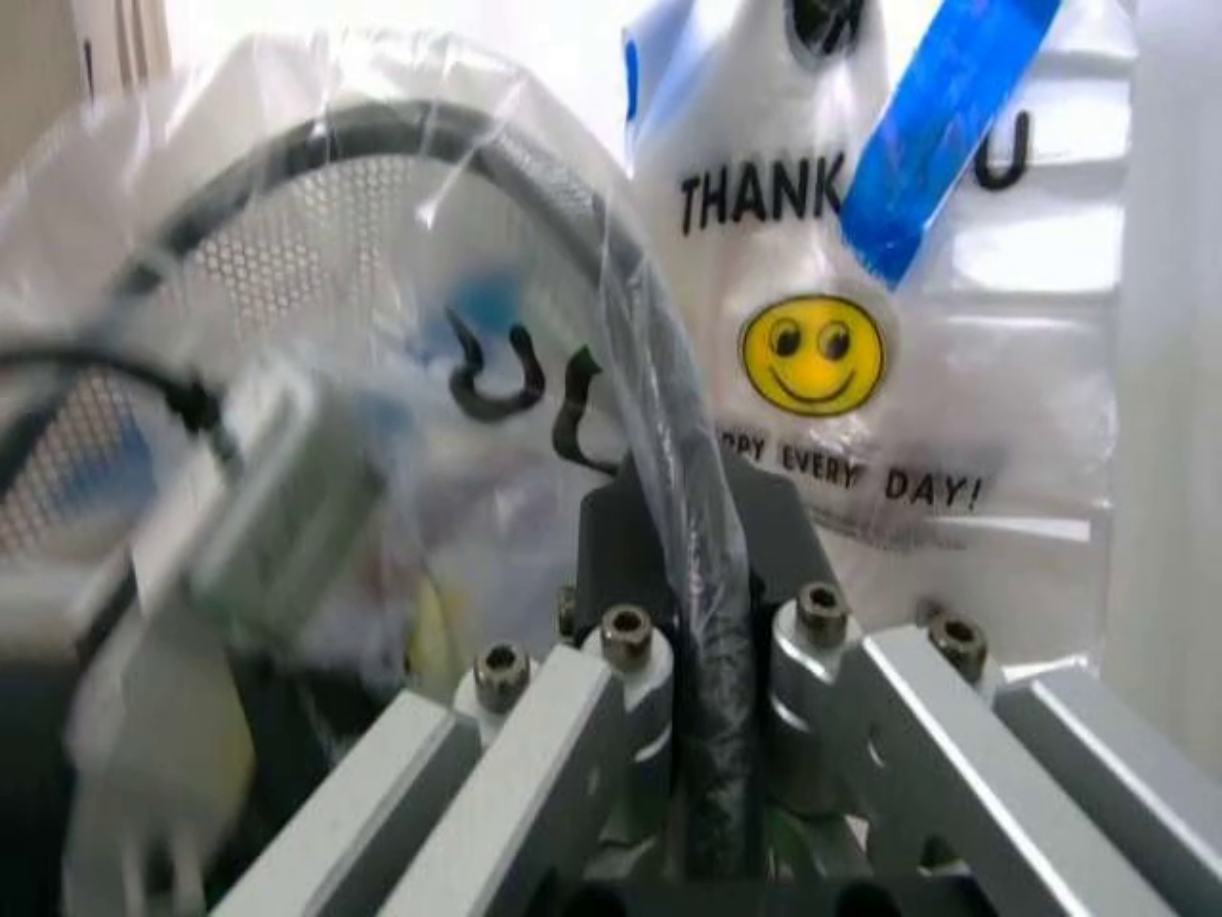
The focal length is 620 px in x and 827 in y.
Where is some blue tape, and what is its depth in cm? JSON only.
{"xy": [974, 56], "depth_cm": 31.6}
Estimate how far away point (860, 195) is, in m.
0.36
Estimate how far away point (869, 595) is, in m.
0.39
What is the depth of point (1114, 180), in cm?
30.2
